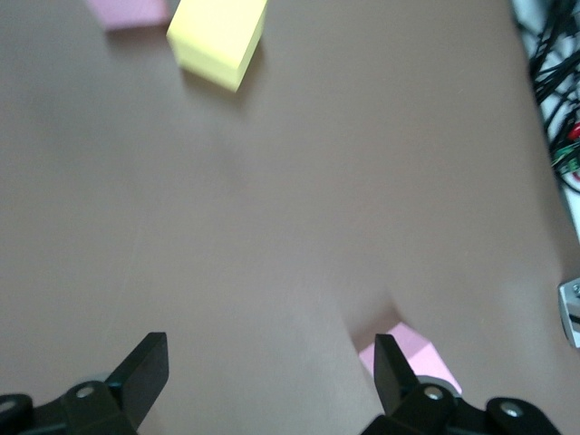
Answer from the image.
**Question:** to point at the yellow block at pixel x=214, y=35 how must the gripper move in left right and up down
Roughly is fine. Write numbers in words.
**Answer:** left five centimetres, then up twenty centimetres

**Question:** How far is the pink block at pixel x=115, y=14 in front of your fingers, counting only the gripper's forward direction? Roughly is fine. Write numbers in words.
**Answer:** sixteen centimetres

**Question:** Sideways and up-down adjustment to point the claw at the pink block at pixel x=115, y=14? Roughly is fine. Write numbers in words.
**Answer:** left fourteen centimetres, then up twenty-three centimetres

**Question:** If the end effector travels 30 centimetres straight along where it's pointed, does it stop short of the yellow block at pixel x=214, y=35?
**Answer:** no

